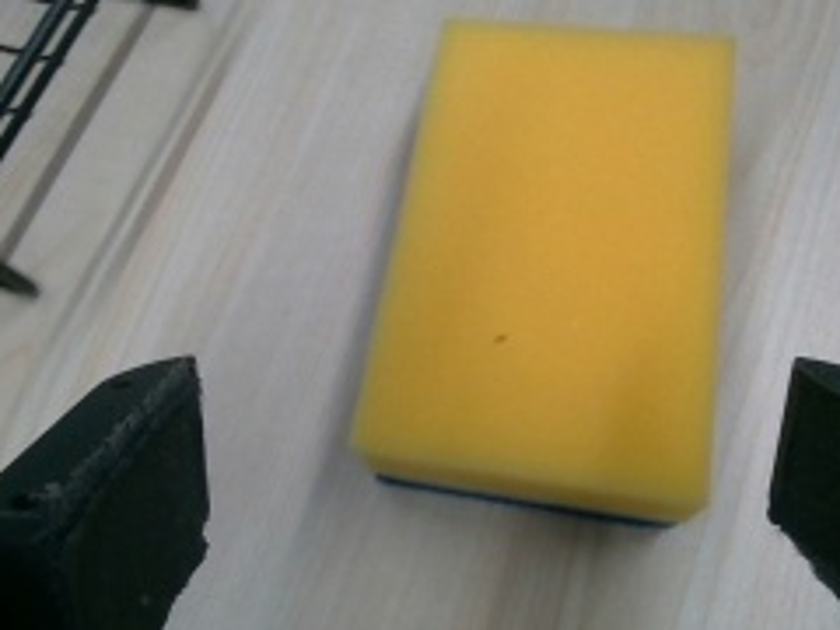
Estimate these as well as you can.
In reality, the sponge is 7cm wide.
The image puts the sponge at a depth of 16cm.
